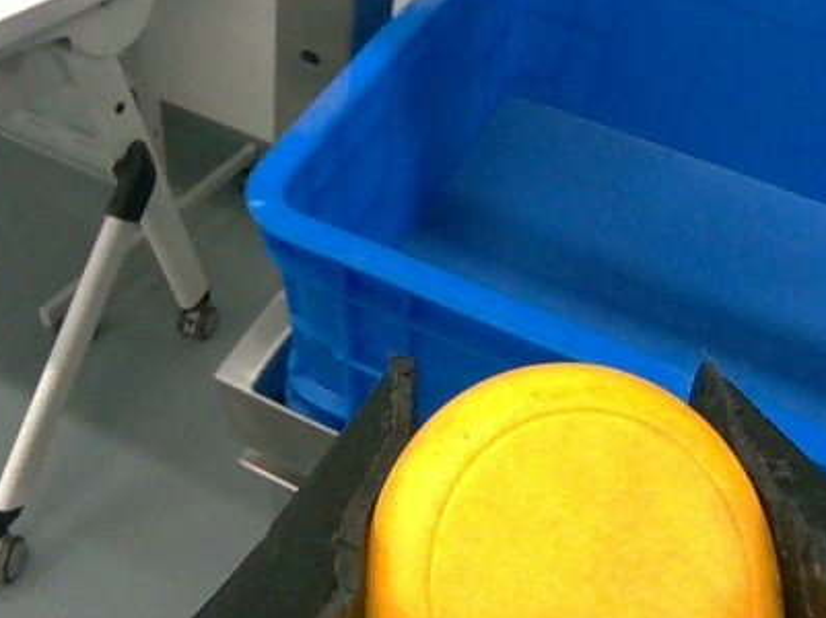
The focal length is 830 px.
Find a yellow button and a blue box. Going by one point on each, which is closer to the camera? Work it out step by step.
Yellow button: pixel (569, 538), depth ≈ 7.0 cm
Blue box: pixel (392, 50), depth ≈ 40.2 cm
Compare the depths: 7.0 < 40.2
Closer to the camera: yellow button
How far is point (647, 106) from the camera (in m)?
0.589
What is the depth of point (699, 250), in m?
0.548
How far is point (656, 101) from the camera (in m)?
0.584
